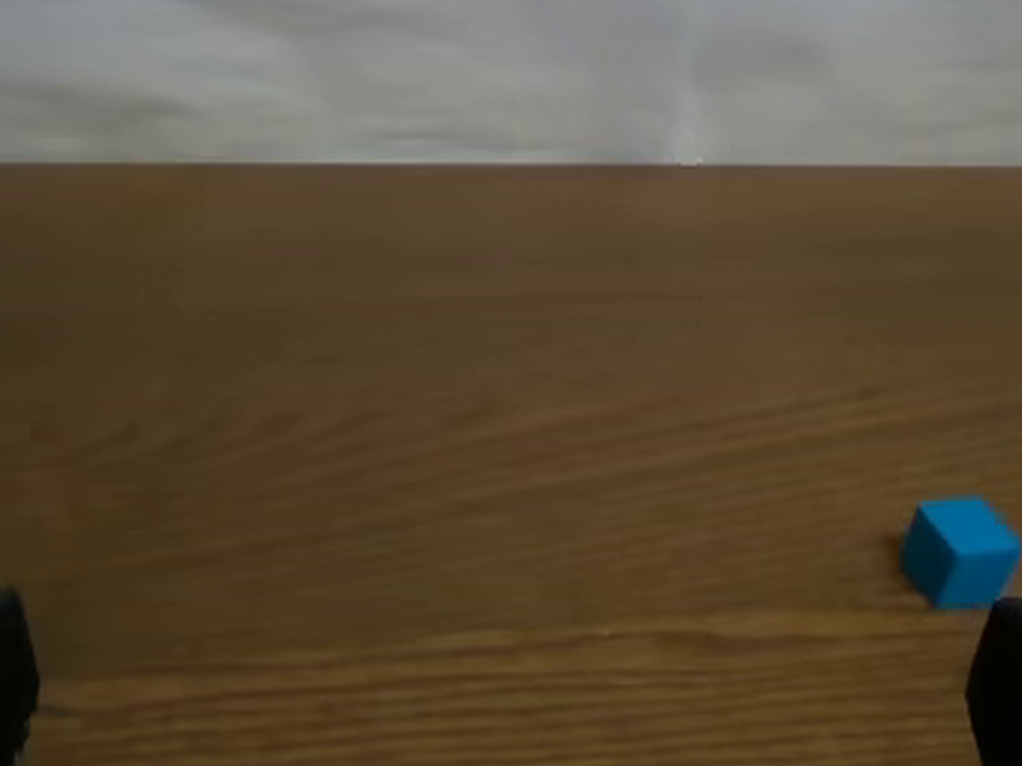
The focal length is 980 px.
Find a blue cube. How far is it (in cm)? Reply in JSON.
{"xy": [963, 550], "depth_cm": 33.3}
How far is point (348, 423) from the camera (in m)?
0.41
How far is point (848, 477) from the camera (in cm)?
40.5
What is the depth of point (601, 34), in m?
0.63
